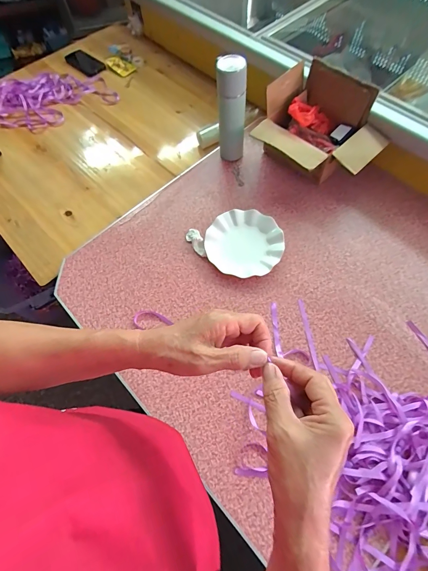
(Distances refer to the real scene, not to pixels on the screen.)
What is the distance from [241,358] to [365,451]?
0.406 m

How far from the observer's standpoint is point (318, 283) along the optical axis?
0.687 meters

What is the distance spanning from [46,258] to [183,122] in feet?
2.027

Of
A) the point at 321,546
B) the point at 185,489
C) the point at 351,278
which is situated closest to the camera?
the point at 321,546

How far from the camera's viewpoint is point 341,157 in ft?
2.349

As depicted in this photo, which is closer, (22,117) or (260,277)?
(260,277)

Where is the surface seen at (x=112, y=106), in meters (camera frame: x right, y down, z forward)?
(-0.344, -0.608, 1.029)

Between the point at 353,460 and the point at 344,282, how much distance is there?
0.353 metres

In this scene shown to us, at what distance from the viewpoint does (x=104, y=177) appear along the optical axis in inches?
35.10

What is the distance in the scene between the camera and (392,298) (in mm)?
663

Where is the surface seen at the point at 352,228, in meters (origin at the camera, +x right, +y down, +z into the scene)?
(0.340, -0.139, 0.742)

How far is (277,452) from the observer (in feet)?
0.789

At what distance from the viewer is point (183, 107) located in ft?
3.323

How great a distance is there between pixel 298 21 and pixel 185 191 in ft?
1.978

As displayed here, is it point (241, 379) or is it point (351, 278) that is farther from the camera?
point (351, 278)

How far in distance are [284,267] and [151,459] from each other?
0.502 m

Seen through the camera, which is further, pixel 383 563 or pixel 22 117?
pixel 22 117

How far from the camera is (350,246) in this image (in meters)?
0.721

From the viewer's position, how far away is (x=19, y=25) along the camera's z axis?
185.4 cm

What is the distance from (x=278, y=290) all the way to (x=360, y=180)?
38.7cm

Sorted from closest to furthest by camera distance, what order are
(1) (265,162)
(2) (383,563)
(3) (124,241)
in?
1. (2) (383,563)
2. (3) (124,241)
3. (1) (265,162)

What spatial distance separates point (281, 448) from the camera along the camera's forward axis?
0.240 metres

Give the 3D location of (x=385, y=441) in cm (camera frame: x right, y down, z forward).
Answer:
(30.4, 27.7, 53.9)
